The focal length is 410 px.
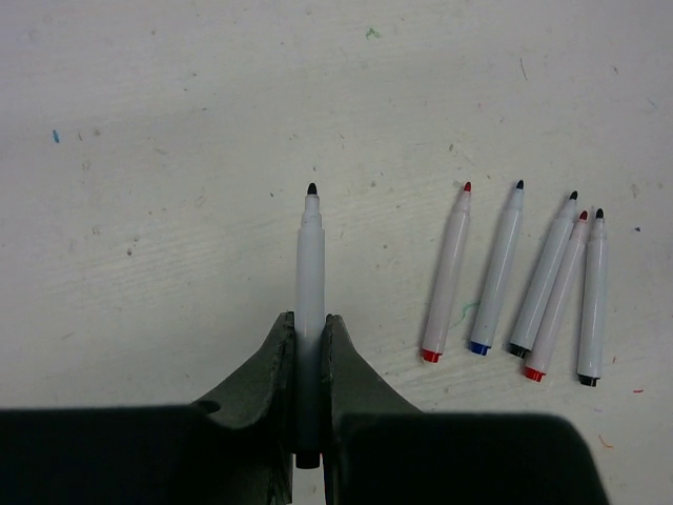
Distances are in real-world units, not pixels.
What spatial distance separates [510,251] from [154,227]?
0.559 ft

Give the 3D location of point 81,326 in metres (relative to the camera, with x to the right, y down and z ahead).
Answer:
(-0.119, 0.032, 0.184)

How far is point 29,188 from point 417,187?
181 mm

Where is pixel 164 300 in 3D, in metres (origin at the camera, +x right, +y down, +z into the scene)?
(-0.082, 0.020, 0.188)

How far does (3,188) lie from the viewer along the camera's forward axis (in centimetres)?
18.5

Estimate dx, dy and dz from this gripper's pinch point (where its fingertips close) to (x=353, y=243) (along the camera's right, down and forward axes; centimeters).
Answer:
(1.3, -3.0, 4.9)

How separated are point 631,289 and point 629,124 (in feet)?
0.285

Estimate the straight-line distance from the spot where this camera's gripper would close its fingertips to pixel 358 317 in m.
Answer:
0.050

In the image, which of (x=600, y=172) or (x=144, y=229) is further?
(x=600, y=172)

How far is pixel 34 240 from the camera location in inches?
7.27

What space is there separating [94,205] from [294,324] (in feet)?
0.411

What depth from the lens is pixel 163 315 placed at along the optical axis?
188 millimetres

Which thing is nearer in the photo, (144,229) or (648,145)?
(144,229)

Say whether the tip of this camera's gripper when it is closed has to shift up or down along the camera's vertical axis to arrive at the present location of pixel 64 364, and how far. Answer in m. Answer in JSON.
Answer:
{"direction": "down", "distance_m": 0.024}

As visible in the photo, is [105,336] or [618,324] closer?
[105,336]

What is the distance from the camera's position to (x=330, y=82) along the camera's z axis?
201 millimetres

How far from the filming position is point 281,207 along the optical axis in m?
0.195

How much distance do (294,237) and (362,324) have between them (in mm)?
52

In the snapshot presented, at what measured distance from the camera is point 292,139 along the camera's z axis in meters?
0.198

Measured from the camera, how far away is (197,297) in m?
0.189

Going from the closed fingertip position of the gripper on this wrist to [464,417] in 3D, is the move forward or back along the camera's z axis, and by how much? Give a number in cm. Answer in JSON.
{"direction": "back", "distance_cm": 11.5}

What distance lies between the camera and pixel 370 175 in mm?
200

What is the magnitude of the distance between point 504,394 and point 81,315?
0.202 m

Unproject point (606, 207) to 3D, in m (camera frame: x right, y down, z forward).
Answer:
(0.136, -0.025, 0.210)

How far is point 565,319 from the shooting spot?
0.669 feet
